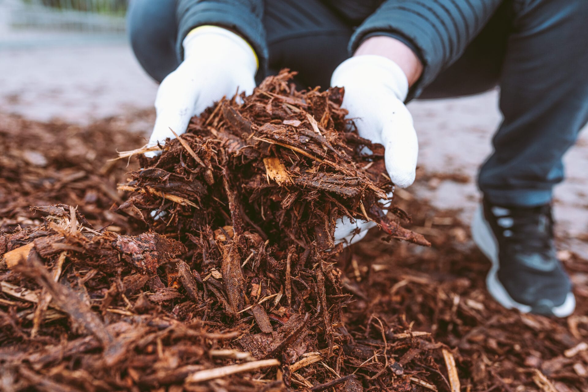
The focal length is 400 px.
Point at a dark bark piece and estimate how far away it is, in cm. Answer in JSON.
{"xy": [233, 277], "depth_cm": 34.4}
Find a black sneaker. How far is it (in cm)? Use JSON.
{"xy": [523, 259], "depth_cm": 60.0}
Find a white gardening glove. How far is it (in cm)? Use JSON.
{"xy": [378, 123], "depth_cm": 42.2}
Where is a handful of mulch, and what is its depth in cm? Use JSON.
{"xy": [269, 169], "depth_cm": 36.5}
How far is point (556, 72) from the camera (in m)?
0.539
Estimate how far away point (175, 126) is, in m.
0.419
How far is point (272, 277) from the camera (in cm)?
35.5
